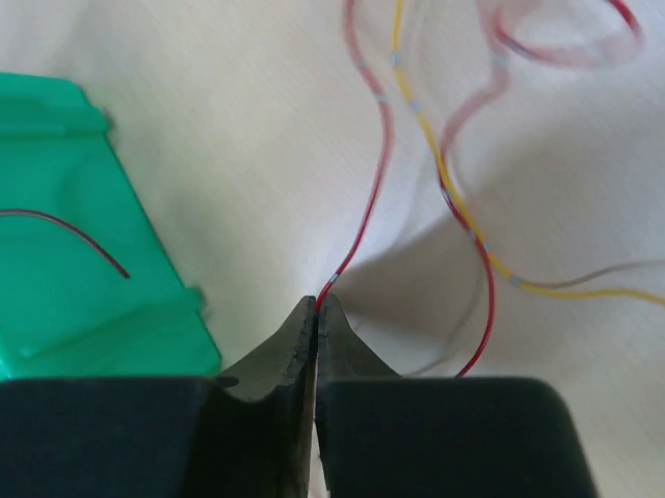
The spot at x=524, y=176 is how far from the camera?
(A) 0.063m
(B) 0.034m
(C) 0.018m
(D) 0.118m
(D) 0.118m
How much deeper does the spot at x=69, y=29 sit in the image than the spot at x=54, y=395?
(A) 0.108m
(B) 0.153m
(B) 0.153m
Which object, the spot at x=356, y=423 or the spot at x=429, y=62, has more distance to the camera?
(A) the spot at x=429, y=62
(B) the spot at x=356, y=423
(A) the spot at x=429, y=62
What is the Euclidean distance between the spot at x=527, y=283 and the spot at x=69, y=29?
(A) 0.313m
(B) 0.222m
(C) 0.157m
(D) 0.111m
(B) 0.222m
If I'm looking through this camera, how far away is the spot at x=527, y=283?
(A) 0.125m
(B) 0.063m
(A) 0.125m
